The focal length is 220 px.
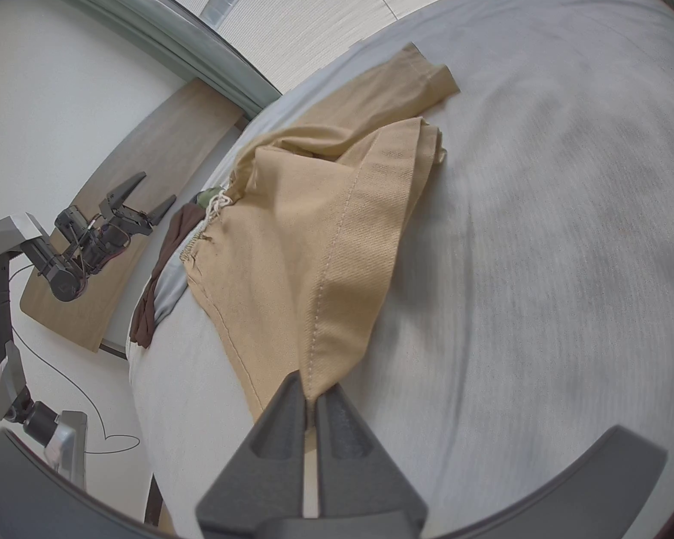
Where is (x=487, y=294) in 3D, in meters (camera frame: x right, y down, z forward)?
(0.068, 0.012, 0.091)

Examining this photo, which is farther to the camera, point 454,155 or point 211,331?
point 211,331

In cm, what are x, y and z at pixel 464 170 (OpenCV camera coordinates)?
(8.2, -6.0, 12.3)

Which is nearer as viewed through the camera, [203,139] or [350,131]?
[350,131]

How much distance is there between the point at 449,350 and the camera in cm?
9.0

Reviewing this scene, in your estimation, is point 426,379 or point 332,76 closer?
point 426,379

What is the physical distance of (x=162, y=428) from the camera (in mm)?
203

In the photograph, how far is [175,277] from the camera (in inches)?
15.83

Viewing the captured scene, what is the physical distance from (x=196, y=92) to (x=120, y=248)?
4.012 feet

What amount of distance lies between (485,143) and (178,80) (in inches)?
63.26

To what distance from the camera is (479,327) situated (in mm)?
87

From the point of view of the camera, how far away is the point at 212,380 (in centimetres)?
18.7

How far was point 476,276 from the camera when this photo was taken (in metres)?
0.096

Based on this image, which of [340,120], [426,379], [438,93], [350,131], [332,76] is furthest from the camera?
[332,76]

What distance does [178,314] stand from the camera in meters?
0.345

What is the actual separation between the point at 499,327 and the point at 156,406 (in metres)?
0.415

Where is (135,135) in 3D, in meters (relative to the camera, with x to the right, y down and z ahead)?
(-0.939, -0.631, 0.680)

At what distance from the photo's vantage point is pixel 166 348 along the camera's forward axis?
12.16 inches

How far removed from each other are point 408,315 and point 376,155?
0.078 metres

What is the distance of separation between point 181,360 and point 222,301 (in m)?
0.120

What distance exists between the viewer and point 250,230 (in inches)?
10.25

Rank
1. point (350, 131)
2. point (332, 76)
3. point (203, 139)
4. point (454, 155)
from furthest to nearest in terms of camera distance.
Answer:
point (203, 139), point (332, 76), point (350, 131), point (454, 155)

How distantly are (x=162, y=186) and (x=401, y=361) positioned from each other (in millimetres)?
1172
